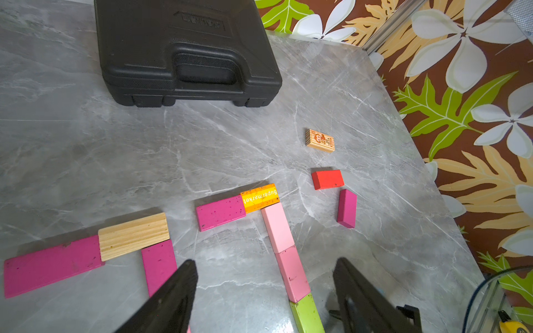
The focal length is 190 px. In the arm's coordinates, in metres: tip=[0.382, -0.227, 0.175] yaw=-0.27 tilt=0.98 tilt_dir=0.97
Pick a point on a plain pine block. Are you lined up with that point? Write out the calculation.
Plain pine block: pixel (133, 236)
Going straight down, the gripper lands at: (207, 263)
Gap right in the image: about -0.080 m
Gap up in the image: about 0.024 m
Image right, in the arm's axes = (cos(yaw), sin(yaw)) = (cos(-0.27), sin(-0.27)) = (0.964, -0.267)
Image up, in the arm's axes = (-sin(yaw), cos(yaw)) = (0.267, 0.964)
Move = gap right * image right + gap up * image up = -0.080 * (0.964, -0.267) + 0.024 * (0.267, 0.964) = (-0.071, 0.044) m
New position = tip + move = (0.382, -0.227) + (-0.071, 0.044) = (0.311, -0.183) m
Distance to move = sqrt((-0.071)^2 + 0.044^2) = 0.084 m
Lined up (within 0.02 m)? 0.084 >= 0.02, so no
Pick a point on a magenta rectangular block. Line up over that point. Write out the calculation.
Magenta rectangular block: pixel (221, 213)
Going straight down, the gripper lands at: (207, 263)
Gap right in the image: about 0.007 m
Gap up in the image: about 0.053 m
Image right, in the arm's axes = (cos(yaw), sin(yaw)) = (cos(-0.27), sin(-0.27)) = (0.964, -0.267)
Image up, in the arm's axes = (-sin(yaw), cos(yaw)) = (0.267, 0.964)
Move = gap right * image right + gap up * image up = 0.007 * (0.964, -0.267) + 0.053 * (0.267, 0.964) = (0.021, 0.049) m
New position = tip + move = (0.382, -0.227) + (0.021, 0.049) = (0.403, -0.178) m
Distance to move = sqrt(0.021^2 + 0.049^2) = 0.053 m
Lined up already (within 0.02 m)? 0.053 >= 0.02, so no
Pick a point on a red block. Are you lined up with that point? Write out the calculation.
Red block: pixel (327, 179)
Going straight down, the gripper lands at: (207, 263)
Gap right in the image: about 0.194 m
Gap up in the image: about 0.124 m
Image right, in the arm's axes = (cos(yaw), sin(yaw)) = (cos(-0.27), sin(-0.27)) = (0.964, -0.267)
Image up, in the arm's axes = (-sin(yaw), cos(yaw)) = (0.267, 0.964)
Move = gap right * image right + gap up * image up = 0.194 * (0.964, -0.267) + 0.124 * (0.267, 0.964) = (0.220, 0.068) m
New position = tip + move = (0.382, -0.227) + (0.220, 0.068) = (0.602, -0.159) m
Distance to move = sqrt(0.220^2 + 0.068^2) = 0.230 m
Lined up (within 0.02 m)? 0.230 >= 0.02, so no
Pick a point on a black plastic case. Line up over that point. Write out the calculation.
Black plastic case: pixel (185, 52)
Going straight down, the gripper lands at: (207, 263)
Gap right in the image: about -0.069 m
Gap up in the image: about 0.230 m
Image right, in the arm's axes = (cos(yaw), sin(yaw)) = (cos(-0.27), sin(-0.27)) = (0.964, -0.267)
Image up, in the arm's axes = (-sin(yaw), cos(yaw)) = (0.267, 0.964)
Move = gap right * image right + gap up * image up = -0.069 * (0.964, -0.267) + 0.230 * (0.267, 0.964) = (-0.005, 0.240) m
New position = tip + move = (0.382, -0.227) + (-0.005, 0.240) = (0.377, 0.013) m
Distance to move = sqrt((-0.005)^2 + 0.240^2) = 0.240 m
Lined up already (within 0.02 m)? 0.240 >= 0.02, so no
